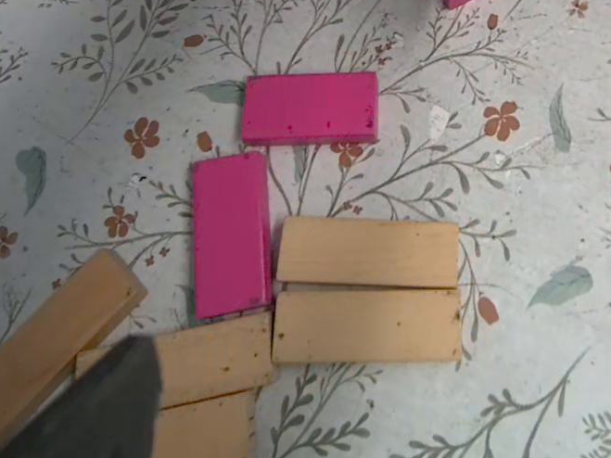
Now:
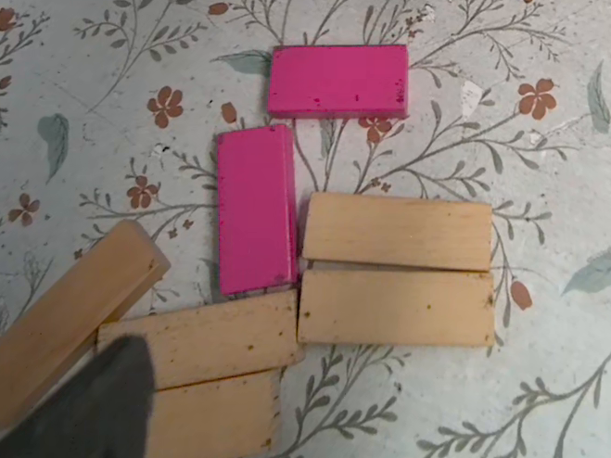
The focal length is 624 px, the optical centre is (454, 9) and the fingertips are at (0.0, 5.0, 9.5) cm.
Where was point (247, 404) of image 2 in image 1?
[223, 425]
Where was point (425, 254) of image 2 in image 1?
[396, 273]
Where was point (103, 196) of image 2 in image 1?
[81, 226]
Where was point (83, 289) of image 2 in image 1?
[61, 318]
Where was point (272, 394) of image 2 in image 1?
[247, 414]
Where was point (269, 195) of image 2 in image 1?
[244, 221]
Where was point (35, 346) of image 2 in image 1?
[14, 376]
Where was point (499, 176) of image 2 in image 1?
[466, 196]
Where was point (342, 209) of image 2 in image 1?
[315, 232]
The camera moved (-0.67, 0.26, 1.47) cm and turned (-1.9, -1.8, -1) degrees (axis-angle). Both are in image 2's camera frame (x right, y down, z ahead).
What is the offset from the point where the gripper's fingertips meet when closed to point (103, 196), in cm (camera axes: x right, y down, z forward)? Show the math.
In image 1: (81, 226)
Lens distortion: small
Corrected for the turn = (81, 226) rotated by (1.9, 1.8, 1) degrees = (107, 193)
Shift in x = 107 − 103 = 4 px, too small to triangulate
Depth by eye ≈ 26.9 cm
Right of the camera ≈ -15.2 cm
Down from the camera ≈ 7.5 cm
From the fingertips = (right, down, depth) − fingertips = (-15.2, 7.5, 26.9) − (0.0, 5.0, 9.5) = (-15.2, 2.5, 17.4) cm
Between the fingers? no
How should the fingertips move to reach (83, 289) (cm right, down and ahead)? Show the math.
In image 1: (61, 318)
Lens distortion: small
Corrected for the turn = (61, 318) rotated by (1.9, 1.8, 1) degrees = (89, 281)
Shift in y = 281 − 289 = -8 px, too small to triangulate
Depth by eye ≈ 24.4 cm
Right of the camera ≈ -14.5 cm
Down from the camera ≈ 10.3 cm
From the fingertips = (right, down, depth) − fingertips = (-14.5, 10.3, 24.4) − (0.0, 5.0, 9.5) = (-14.5, 5.3, 14.9) cm
Between the fingers? no
